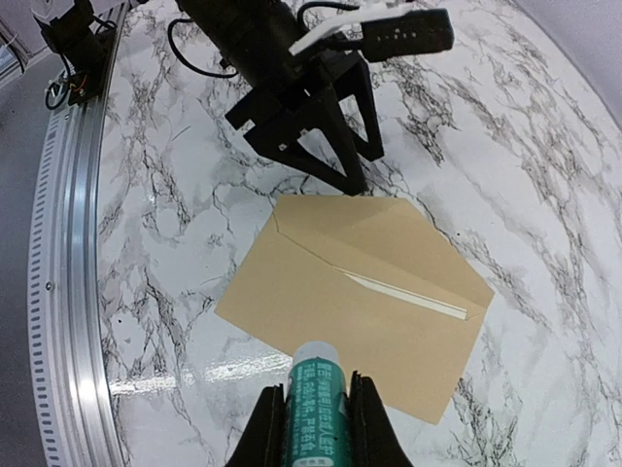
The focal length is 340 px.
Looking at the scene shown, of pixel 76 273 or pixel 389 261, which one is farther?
pixel 76 273

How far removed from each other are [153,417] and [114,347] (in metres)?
0.081

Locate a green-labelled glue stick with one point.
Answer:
(316,384)

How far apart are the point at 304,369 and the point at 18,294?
1.441 feet

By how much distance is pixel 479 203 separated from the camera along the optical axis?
0.986ft

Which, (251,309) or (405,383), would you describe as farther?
(251,309)

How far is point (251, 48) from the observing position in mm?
191

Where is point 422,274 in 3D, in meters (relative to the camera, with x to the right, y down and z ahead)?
(0.105, 0.038, 0.283)

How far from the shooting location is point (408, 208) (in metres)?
0.305

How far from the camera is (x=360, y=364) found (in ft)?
0.861

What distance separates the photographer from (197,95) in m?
0.391

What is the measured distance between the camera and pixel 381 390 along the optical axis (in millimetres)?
252

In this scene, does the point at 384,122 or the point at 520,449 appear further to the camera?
the point at 384,122

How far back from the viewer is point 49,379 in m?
0.282

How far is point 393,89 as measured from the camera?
360 mm

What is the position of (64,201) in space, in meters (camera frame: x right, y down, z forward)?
(-0.314, -0.039, 0.364)

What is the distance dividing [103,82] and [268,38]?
0.403 metres

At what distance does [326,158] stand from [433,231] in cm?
13.0
